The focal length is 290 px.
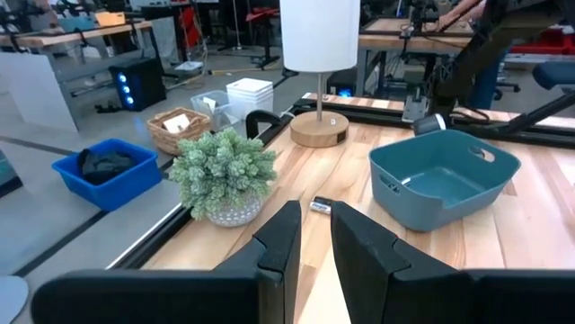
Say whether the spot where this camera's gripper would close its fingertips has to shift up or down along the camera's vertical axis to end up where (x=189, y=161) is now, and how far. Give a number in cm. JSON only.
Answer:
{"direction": "up", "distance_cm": 2.3}

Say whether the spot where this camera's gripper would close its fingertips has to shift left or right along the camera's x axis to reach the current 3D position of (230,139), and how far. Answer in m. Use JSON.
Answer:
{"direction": "left", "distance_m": 0.094}

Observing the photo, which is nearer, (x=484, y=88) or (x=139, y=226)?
(x=139, y=226)

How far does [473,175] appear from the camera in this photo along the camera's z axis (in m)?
0.500

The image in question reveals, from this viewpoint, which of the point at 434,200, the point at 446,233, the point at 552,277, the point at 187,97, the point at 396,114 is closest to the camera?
the point at 552,277

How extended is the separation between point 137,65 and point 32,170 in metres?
1.473

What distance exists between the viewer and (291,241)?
0.072 m

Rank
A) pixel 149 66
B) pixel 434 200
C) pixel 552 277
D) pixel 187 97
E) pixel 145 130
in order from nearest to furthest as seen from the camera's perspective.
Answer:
pixel 552 277 → pixel 434 200 → pixel 145 130 → pixel 149 66 → pixel 187 97

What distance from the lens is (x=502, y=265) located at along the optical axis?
368 mm

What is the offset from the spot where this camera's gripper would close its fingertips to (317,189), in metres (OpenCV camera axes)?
(0.039, 0.025, 0.416)

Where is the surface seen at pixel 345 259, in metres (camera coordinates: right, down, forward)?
(0.016, 0.028, 0.085)

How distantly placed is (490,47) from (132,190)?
2069mm

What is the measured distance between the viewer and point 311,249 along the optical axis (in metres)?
0.406

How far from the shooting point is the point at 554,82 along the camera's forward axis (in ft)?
6.478

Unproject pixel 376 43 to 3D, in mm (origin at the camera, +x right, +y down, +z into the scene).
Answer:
(566, -790, 1893)

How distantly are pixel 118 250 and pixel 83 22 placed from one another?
2710 mm

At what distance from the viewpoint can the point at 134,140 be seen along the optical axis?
270.0 cm

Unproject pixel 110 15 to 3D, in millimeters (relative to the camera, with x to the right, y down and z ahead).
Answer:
(-2004, -1661, 3214)

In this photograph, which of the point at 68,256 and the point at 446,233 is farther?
the point at 68,256

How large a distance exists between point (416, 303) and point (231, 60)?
5352mm

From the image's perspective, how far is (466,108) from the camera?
711 millimetres

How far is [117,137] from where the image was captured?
110.14 inches

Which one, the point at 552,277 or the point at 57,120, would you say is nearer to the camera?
the point at 552,277

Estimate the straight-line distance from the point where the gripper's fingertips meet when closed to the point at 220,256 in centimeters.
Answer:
33.0

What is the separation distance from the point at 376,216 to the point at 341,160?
173 millimetres

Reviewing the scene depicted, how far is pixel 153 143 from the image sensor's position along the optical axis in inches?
103.94

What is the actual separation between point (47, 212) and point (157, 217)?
77.4 centimetres
